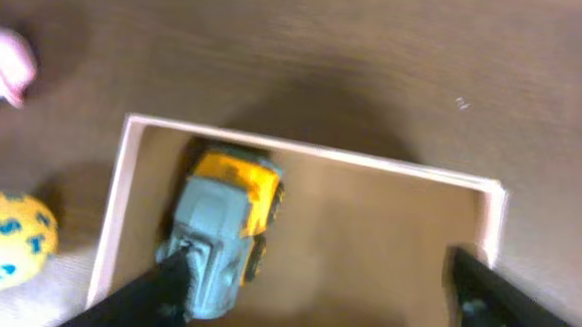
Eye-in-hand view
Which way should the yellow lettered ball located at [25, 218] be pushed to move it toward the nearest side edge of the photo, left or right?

left

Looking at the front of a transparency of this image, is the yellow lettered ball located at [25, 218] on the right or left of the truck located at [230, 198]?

left

